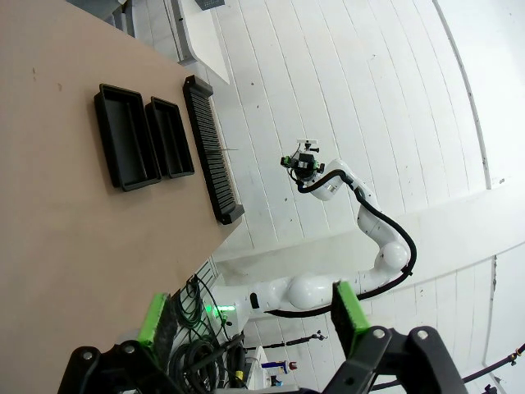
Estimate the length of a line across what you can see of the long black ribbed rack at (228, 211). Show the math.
Actual size ≈ 47.8 cm
Opposite edges: (193, 75), (231, 222)
Size in pixels = sqrt((231 - 193)^2 + (222 - 75)^2) = 152 px
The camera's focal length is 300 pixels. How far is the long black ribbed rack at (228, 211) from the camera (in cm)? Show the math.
Distance from the camera = focal length * actual size / size in pixels = 300 * 47.8 / 152 = 94.3 cm
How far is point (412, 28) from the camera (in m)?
1.755
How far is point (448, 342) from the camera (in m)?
1.978
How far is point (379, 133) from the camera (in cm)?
191.8
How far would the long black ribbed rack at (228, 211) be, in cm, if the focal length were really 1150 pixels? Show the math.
Distance from the camera = focal length * actual size / size in pixels = 1150 * 47.8 / 152 = 361.6 cm
